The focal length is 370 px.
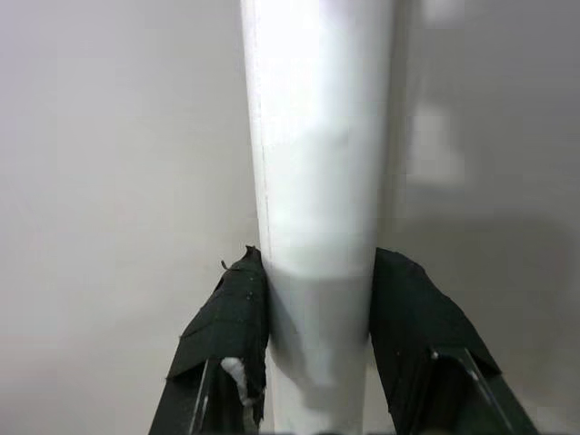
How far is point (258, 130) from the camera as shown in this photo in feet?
0.241

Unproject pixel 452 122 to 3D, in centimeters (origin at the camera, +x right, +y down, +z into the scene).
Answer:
(4.0, -2.4, 9.2)

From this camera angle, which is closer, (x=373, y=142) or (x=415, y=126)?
(x=373, y=142)

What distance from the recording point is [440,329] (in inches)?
2.58

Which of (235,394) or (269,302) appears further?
(269,302)

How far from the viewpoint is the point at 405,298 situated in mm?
73

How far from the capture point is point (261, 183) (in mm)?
77

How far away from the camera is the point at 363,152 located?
7.1 centimetres

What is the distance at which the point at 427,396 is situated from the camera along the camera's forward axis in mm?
63

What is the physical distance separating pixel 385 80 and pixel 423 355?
0.169 feet

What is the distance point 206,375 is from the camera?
0.060m

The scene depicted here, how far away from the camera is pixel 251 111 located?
7.4cm

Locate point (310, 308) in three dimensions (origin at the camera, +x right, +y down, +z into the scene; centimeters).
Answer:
(0.4, 1.9, 8.0)

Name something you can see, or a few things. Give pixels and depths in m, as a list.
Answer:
- white round table leg (317,136): 0.068 m

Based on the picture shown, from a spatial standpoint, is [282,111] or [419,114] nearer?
[282,111]

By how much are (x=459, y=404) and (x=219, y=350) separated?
0.041 metres
